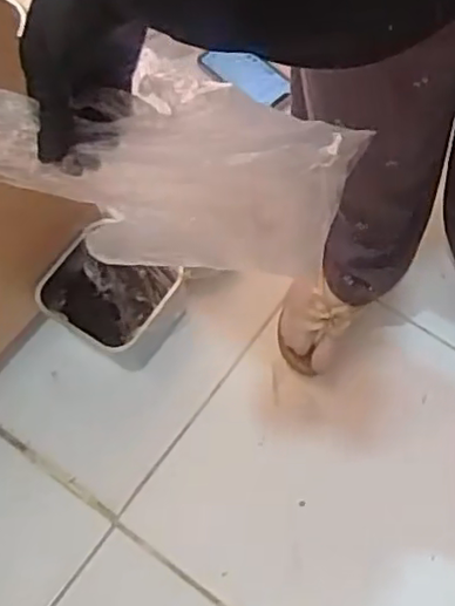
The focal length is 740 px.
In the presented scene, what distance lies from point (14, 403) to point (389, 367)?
459 mm

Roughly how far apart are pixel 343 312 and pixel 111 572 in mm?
396

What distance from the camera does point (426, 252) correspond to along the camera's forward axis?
945mm

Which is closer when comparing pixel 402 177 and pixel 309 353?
pixel 402 177

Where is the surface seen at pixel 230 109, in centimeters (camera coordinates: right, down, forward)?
(0.3, -12.1, 46.0)

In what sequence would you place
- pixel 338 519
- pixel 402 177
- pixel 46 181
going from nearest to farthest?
pixel 46 181 → pixel 402 177 → pixel 338 519

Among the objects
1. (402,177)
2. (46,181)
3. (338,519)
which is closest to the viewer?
(46,181)

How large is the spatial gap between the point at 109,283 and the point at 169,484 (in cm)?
25.3

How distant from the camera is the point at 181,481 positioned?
0.872 meters

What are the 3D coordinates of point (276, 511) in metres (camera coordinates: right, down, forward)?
(0.057, 0.240, 0.842)

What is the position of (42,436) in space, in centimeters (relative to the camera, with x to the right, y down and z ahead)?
(-21.7, 15.9, 89.5)

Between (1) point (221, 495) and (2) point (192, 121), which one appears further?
(1) point (221, 495)

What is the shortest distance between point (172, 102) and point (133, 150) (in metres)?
0.041

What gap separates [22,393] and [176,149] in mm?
550

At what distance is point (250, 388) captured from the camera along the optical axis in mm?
908

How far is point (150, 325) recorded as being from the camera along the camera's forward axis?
839 mm

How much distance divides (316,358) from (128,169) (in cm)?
50.2

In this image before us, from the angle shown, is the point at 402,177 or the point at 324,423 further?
the point at 324,423

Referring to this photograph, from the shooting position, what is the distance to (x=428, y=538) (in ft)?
2.684

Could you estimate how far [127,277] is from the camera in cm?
90.3

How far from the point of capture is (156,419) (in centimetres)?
90.7

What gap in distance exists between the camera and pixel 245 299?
944 mm

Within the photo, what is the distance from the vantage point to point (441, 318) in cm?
91.4
